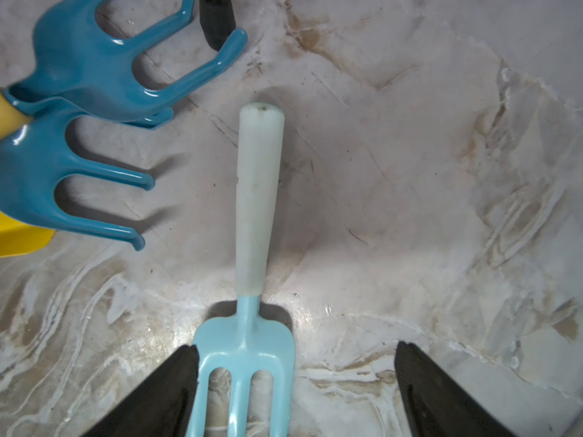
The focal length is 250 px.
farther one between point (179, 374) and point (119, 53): point (119, 53)
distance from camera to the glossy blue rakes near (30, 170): 13.9 centimetres
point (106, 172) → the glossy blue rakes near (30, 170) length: 3.7 centimetres
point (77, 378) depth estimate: 16.1 centimetres
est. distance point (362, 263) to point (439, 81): 12.1 centimetres
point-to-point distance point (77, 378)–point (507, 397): 29.8 centimetres
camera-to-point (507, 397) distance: 17.6 centimetres
